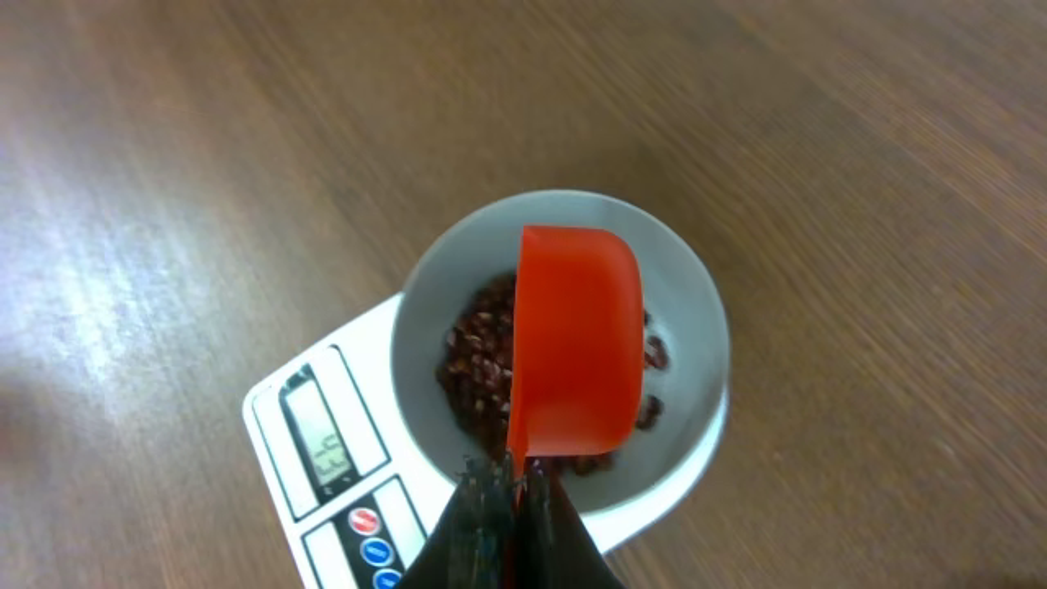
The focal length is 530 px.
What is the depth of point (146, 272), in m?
0.328
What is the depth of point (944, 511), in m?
0.227
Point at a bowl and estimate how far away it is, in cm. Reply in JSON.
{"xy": [475, 252], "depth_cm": 21.8}
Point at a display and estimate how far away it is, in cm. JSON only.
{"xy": [329, 457], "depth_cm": 25.2}
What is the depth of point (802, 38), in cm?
32.6
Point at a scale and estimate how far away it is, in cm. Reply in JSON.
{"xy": [357, 488], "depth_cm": 24.4}
